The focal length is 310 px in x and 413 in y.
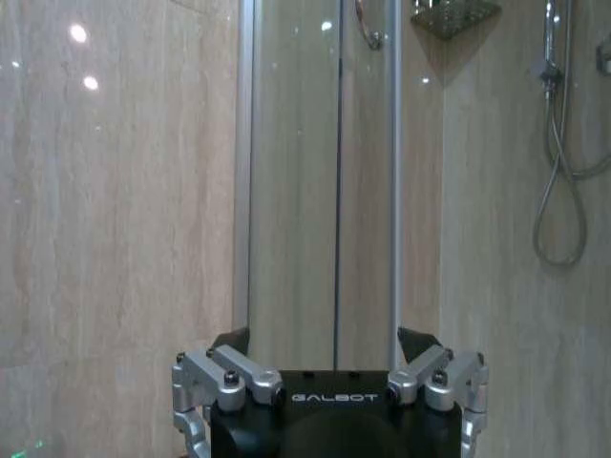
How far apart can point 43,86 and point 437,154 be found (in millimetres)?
1235

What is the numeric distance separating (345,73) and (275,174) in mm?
300

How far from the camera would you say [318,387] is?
0.145m

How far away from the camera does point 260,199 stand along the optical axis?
2.632 feet

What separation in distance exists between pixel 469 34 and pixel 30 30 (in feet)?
4.372

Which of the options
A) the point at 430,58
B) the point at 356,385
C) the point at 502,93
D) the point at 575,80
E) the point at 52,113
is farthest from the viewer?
the point at 430,58

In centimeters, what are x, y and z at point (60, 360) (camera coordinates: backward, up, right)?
(-63.1, -19.3, -50.0)

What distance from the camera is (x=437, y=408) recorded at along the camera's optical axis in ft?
0.440

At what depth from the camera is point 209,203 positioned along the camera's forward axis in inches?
30.84

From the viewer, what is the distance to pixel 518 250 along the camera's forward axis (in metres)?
1.026

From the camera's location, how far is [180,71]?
74.5cm

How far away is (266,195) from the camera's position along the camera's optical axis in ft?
2.613

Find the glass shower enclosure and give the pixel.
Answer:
[325, 192]

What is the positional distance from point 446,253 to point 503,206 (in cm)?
25.1

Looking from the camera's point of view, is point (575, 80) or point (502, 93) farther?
point (502, 93)

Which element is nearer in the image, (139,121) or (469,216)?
(139,121)

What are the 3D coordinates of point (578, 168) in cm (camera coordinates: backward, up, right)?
(-90.2, 14.4, 80.0)

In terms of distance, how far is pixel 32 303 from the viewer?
23.96 inches
